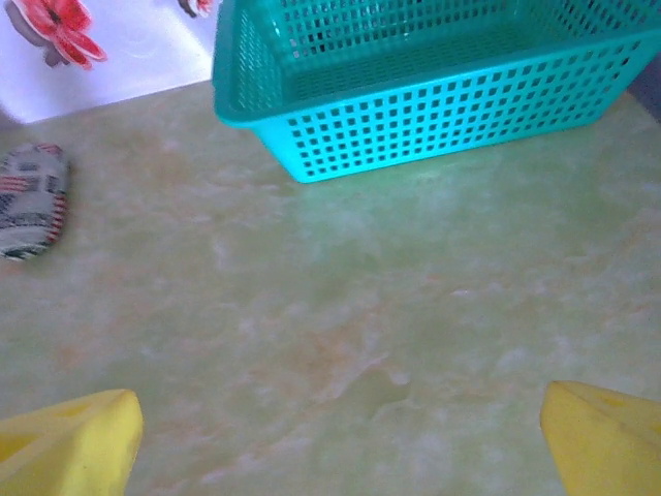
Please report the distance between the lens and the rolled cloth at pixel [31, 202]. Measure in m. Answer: Maybe 0.389 metres.
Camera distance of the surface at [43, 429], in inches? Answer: Approximately 2.8 inches.
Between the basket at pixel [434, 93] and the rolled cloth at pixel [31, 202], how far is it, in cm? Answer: I'd say 38.7 centimetres.
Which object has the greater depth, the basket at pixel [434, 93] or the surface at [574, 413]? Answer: The basket at pixel [434, 93] is the more distant one.
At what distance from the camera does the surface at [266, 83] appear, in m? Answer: Approximately 0.399 metres.
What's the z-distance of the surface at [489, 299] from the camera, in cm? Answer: That's 28.1 centimetres.
